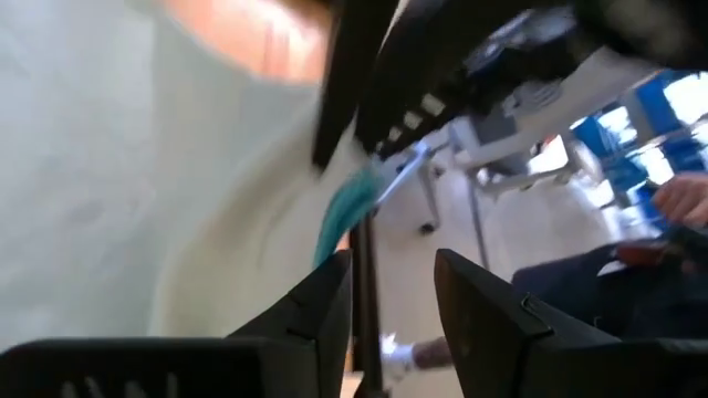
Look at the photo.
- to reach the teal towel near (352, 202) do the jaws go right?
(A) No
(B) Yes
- (A) No
